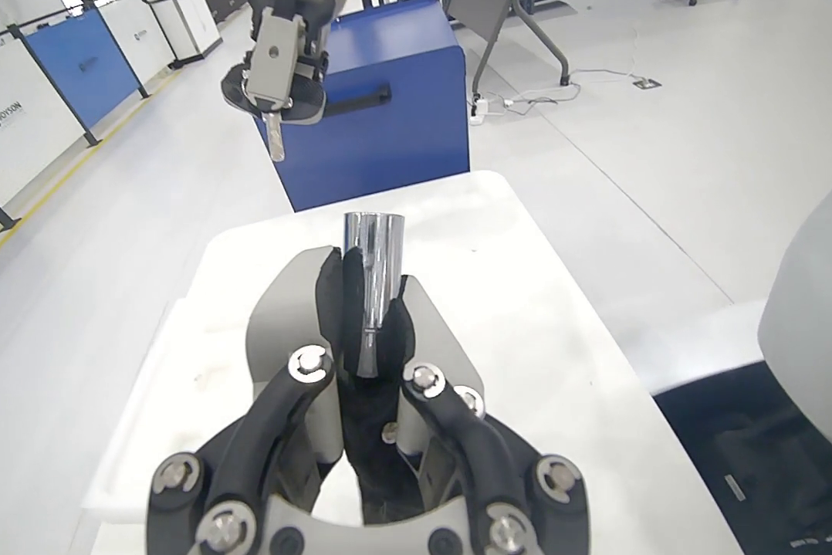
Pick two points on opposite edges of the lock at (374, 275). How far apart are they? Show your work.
Actual size ≈ 5.1 cm
Endpoints: (374, 212), (374, 377)
Size in the image = 377 - 212 = 165 px
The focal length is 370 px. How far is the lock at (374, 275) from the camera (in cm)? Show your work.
Distance = focal length × actual size / size in the image = 370 × 5.1 / 165 = 11.4 cm
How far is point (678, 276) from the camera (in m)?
1.176
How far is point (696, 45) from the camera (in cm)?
232.3
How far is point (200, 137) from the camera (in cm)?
308.1
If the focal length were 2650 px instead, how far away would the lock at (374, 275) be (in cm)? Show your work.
Distance = focal length × actual size / size in the image = 2650 × 5.1 / 165 = 81.9 cm
